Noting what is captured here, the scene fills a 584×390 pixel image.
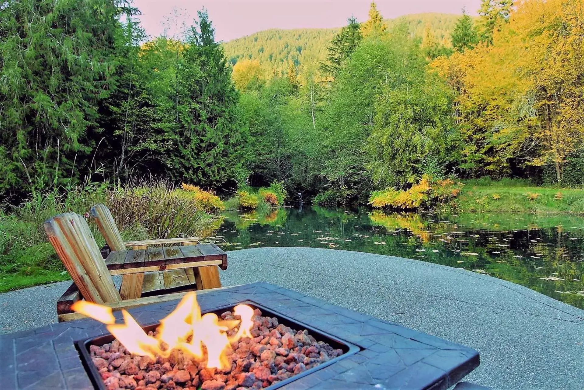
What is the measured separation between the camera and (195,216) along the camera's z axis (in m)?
5.88

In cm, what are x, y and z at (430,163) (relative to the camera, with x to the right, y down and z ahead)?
(493, -111, 1330)

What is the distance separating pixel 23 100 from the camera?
31.1 ft

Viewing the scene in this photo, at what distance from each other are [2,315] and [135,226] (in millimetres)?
2126

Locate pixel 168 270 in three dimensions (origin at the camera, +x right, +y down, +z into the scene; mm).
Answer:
(-710, 430, 2141)

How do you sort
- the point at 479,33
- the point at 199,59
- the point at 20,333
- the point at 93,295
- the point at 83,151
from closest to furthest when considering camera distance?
the point at 20,333 → the point at 93,295 → the point at 83,151 → the point at 199,59 → the point at 479,33

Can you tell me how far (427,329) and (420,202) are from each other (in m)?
11.7

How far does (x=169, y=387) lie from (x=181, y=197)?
5.34 m

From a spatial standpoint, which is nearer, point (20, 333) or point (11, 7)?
point (20, 333)

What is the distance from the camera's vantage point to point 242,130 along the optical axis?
52.9 ft

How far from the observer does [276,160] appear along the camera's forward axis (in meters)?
21.0

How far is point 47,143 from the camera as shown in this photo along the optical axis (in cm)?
996

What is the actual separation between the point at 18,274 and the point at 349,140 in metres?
14.3

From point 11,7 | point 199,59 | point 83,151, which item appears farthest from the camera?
point 199,59

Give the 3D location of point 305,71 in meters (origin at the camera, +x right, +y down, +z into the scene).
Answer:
(0.97, -9.07, 27.42)

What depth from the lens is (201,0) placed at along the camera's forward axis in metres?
9.77

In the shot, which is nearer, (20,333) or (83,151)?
(20,333)

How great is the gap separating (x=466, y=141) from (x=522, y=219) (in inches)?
313

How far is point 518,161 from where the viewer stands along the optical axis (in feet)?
55.7

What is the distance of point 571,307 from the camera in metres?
2.88

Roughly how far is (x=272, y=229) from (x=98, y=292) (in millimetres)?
7248

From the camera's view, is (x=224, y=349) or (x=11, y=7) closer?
(x=224, y=349)

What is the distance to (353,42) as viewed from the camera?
2288 centimetres
